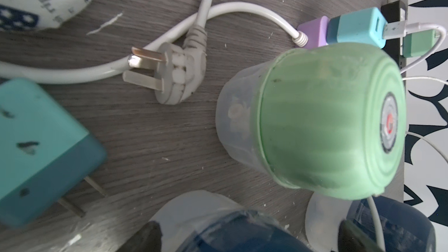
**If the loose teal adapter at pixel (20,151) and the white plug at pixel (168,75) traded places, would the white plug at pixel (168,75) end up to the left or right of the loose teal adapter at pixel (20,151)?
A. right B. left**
B

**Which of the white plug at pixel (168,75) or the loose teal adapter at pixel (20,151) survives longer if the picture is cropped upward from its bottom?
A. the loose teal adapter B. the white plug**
B

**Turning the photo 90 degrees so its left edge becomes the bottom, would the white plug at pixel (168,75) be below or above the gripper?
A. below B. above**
A

